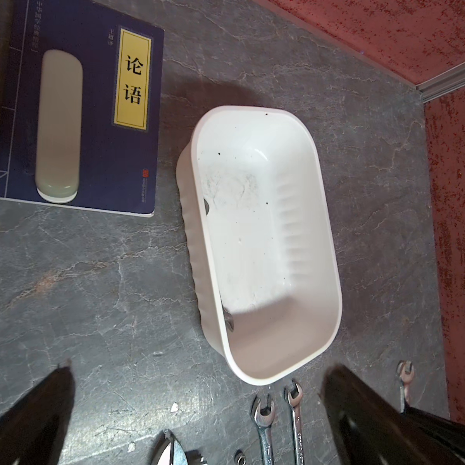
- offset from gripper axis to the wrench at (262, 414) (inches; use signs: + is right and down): (3, 9)
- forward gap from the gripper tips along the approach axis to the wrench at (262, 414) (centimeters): 12
